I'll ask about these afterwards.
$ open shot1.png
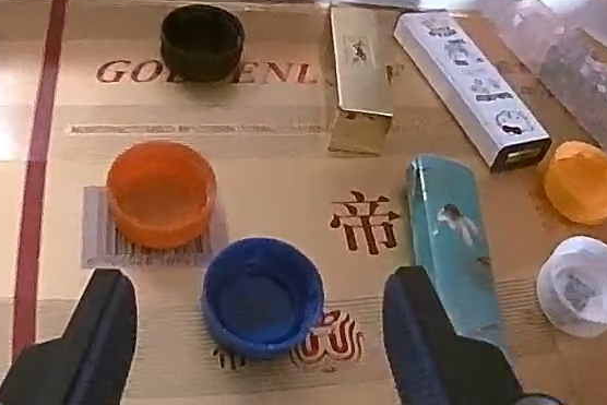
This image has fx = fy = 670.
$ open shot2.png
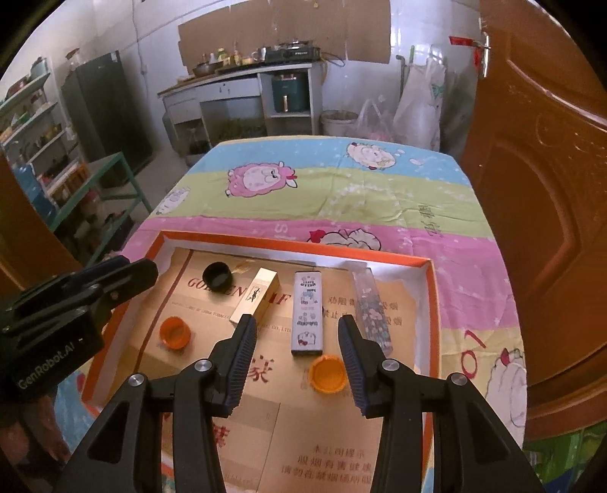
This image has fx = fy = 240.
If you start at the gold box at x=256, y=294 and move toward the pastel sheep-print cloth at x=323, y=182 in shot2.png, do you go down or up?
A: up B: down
A

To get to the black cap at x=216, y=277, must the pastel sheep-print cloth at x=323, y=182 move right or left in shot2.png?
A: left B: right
A

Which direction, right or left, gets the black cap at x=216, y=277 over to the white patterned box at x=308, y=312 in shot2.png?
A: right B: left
A

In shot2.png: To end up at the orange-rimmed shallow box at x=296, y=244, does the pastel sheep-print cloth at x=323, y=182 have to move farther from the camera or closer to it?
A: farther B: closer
B

